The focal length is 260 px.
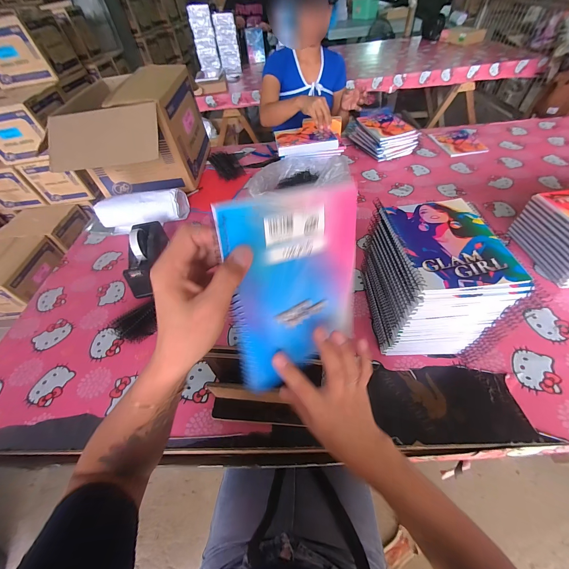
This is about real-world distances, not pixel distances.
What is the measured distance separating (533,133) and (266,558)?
1658mm

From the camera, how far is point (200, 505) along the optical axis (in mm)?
1091

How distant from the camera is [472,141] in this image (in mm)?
1098

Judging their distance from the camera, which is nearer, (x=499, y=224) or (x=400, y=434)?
(x=400, y=434)

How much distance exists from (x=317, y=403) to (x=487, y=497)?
134.2cm

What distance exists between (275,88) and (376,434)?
1.30 metres

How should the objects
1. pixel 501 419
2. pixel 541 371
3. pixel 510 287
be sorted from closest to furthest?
1. pixel 510 287
2. pixel 501 419
3. pixel 541 371

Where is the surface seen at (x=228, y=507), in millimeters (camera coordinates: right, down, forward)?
(-116, 467, 552)

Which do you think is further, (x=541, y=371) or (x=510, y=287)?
(x=541, y=371)

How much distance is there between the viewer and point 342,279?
29.5 cm

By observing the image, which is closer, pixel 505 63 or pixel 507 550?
pixel 507 550

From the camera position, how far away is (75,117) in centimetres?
78.9

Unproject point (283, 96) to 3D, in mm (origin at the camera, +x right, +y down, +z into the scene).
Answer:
(-3, -852, 1197)

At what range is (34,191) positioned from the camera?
80.73 inches

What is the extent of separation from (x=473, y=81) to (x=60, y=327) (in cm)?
281.4

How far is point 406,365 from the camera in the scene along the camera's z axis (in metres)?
0.52

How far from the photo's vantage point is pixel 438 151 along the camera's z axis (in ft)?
3.53

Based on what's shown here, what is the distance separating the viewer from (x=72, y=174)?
1.91 metres

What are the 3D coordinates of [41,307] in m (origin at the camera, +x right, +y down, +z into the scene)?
(-0.641, 0.060, 0.697)

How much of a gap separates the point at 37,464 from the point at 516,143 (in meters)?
1.78

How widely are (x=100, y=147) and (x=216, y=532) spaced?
112.3cm

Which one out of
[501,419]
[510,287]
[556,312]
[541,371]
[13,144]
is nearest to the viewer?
[510,287]

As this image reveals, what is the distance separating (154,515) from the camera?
1162 millimetres
